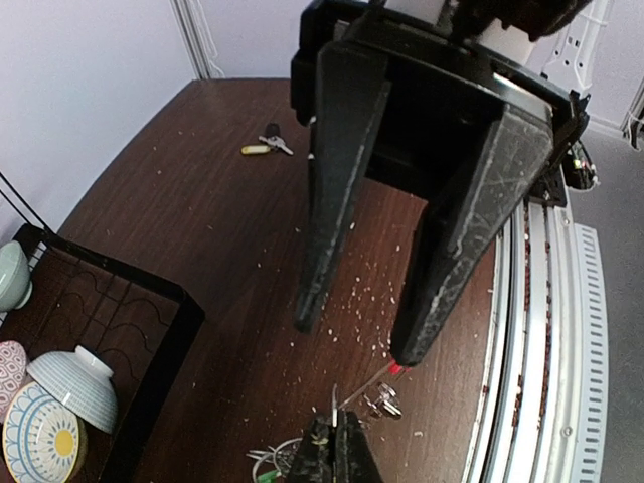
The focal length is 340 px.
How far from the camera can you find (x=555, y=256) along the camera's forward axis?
367 millimetres

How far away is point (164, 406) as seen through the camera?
0.31 meters

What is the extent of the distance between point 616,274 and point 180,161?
69.5cm

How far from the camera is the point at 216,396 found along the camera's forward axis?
31.4 cm

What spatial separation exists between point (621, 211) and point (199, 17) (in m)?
0.94

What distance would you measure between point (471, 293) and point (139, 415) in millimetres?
365

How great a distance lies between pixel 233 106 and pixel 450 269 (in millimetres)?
660

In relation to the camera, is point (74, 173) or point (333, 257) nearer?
point (333, 257)

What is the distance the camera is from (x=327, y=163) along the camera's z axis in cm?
8.2

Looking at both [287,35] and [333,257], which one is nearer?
[333,257]

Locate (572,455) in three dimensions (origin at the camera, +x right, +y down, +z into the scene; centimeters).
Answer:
(23.9, 20.3, 23.7)

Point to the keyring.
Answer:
(335, 404)

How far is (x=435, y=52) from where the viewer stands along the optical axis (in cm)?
8.5

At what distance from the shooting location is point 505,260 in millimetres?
374

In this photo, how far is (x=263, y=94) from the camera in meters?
0.64

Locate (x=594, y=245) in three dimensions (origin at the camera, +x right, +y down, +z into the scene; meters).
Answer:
(0.358, -0.009, 0.368)

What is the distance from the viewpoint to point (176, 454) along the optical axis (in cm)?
27.9

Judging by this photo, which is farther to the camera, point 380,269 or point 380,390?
point 380,269
